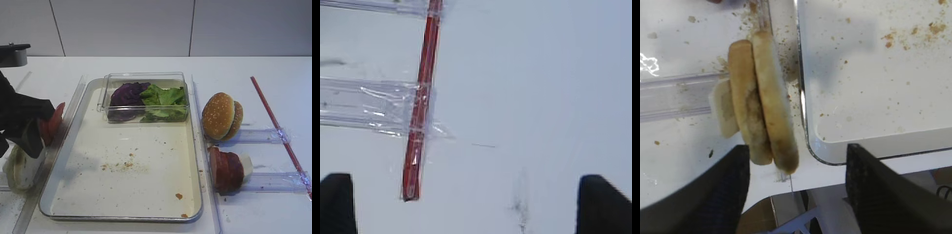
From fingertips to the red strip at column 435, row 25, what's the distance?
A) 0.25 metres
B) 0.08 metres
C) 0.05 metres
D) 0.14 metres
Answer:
A
